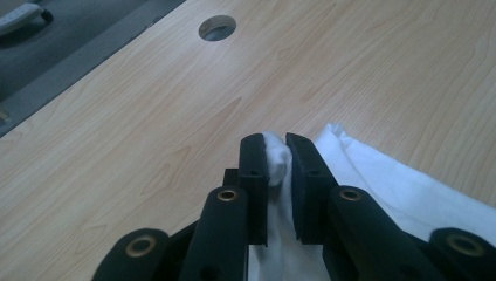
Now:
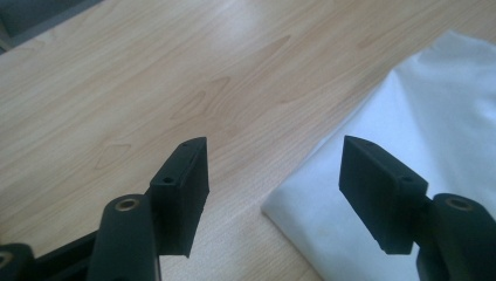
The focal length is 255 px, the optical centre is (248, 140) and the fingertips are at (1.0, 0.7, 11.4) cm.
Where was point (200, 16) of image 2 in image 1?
[161, 88]
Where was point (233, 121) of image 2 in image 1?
[196, 189]
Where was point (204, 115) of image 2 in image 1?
[169, 187]
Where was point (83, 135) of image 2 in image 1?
[63, 221]
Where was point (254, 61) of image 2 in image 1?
[211, 127]
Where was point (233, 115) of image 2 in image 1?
[195, 183]
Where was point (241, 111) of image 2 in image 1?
[202, 179]
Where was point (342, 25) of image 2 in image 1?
[286, 80]
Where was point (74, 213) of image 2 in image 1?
out of view
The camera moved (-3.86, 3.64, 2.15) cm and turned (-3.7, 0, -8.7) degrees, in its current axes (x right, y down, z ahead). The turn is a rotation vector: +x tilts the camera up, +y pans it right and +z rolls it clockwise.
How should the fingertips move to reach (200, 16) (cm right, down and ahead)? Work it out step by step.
Same point in image 1: (161, 88)
Lens distortion: small
Corrected for the turn = (161, 88) rotated by (3.7, 0, 8.7) degrees = (170, 58)
Disparity in y = 58 - 16 = 42 px
Pixels from centre = 58 - 140 = -82 px
Depth = (focal length × move down - pixels from centre × move ahead) / disparity = (255 × 3.64 - (-82) × 2.15) / 42 = (928.2 - (-176.3)) / 42 = 1104.5 / 42 = 26.3 cm
Right of the camera = (x - centre x) × depth / focal length = (200 - 248) × 26.3 / 255 = -5.0 cm
Down from the camera = (y - centre y) × depth / focal length = (16 - 140) × 26.3 / 255 = -12.8 cm
From the fingertips = (right, down, depth) - fingertips = (-5.0, -12.8, 26.3) - (1.0, 0.7, 11.4) = (-6.0, -13.5, 14.9) cm
Is that point where the fingertips would close? no
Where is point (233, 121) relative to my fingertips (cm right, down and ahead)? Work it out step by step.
Same point in image 1: (196, 189)
Lens distortion: small
Corrected for the turn = (196, 189) rotated by (3.7, 0, 8.7) degrees = (191, 164)
Disparity in y = 164 - 121 = 43 px
Pixels from centre = 164 - 140 = 24 px
Depth = (focal length × move down - pixels from centre × move ahead) / disparity = (255 × 3.64 - 24 × 2.15) / 43 = (928.2 - 51.6) / 43 = 876.6 / 43 = 20.4 cm
Right of the camera = (x - centre x) × depth / focal length = (233 - 248) × 20.4 / 255 = -1.2 cm
Down from the camera = (y - centre y) × depth / focal length = (121 - 140) × 20.4 / 255 = -1.5 cm
From the fingertips = (right, down, depth) - fingertips = (-1.2, -1.5, 20.4) - (1.0, 0.7, 11.4) = (-2.2, -2.2, 9.0) cm
Is that point where the fingertips would close? no
